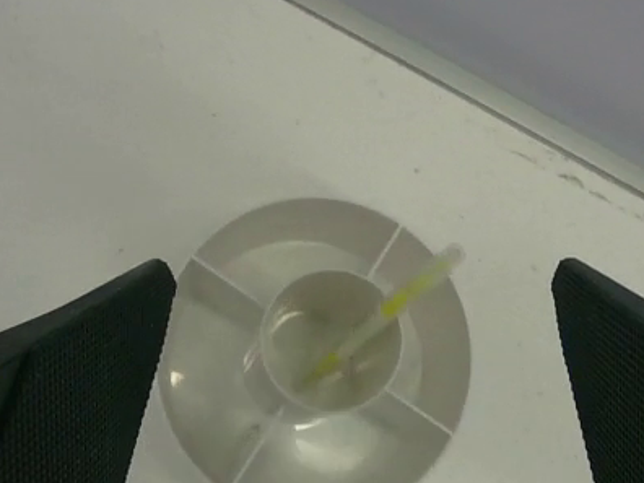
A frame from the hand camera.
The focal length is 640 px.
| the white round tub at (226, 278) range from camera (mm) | 296 |
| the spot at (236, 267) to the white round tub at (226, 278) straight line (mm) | 7 |
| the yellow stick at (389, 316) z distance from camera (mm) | 276 |
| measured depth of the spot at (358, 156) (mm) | 435 |
